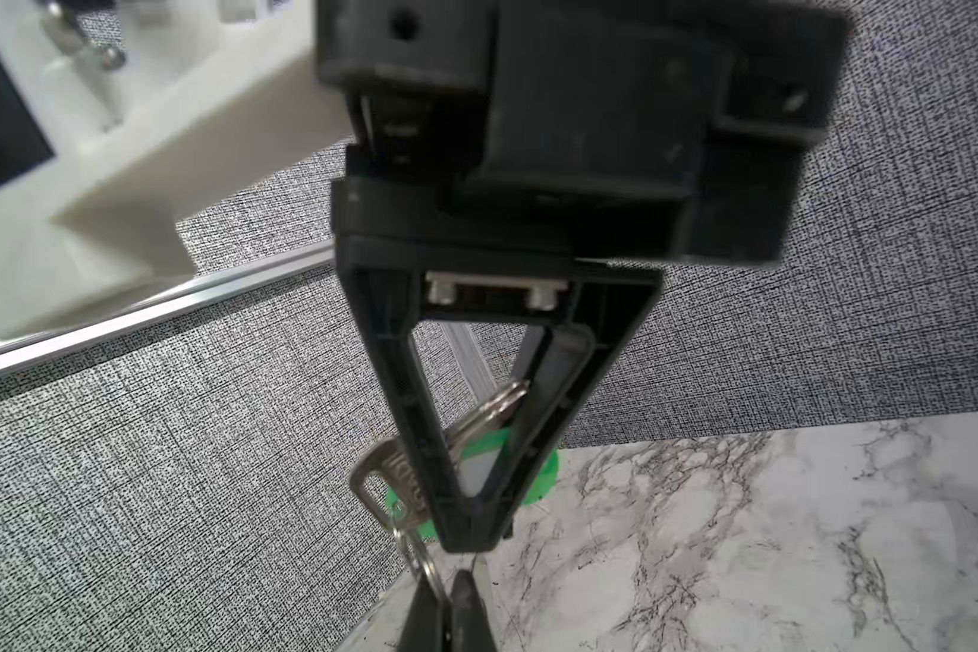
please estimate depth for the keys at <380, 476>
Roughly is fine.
4 inches.

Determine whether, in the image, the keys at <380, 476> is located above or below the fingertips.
Above.

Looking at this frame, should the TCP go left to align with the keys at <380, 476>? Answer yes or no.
Yes.

